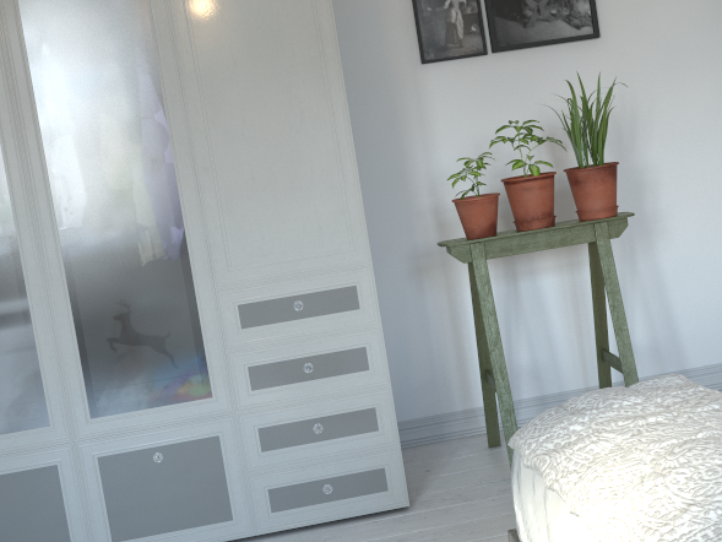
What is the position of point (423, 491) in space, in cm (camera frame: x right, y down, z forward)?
(20, 71, 356)

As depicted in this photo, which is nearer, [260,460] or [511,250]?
[260,460]

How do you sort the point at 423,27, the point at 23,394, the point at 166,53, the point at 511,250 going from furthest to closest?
the point at 23,394 → the point at 423,27 → the point at 511,250 → the point at 166,53

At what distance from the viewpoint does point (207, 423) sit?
10.9 ft

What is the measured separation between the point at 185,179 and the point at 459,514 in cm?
129

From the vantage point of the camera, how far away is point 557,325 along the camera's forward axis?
4138mm

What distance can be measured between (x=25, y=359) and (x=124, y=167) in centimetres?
110

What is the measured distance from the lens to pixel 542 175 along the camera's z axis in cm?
352

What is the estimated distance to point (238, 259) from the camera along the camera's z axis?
329cm

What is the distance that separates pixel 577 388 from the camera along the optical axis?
417cm

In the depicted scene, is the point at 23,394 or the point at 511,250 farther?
the point at 23,394

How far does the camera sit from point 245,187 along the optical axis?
10.7 feet

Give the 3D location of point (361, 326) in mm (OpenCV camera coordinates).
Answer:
(1, 169, 3328)

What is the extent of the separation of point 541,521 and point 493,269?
230 cm

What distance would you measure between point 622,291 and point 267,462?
5.21ft

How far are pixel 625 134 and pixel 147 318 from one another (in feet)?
9.21

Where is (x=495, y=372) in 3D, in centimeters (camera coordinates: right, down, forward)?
(44, 33, 353)

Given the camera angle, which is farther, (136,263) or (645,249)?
(136,263)

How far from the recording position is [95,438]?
3306 millimetres

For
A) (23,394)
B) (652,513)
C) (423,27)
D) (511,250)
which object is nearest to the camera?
(652,513)

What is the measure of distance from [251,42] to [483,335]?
50.8 inches

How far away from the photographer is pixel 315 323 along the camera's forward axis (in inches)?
131

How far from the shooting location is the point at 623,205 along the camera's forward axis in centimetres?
411
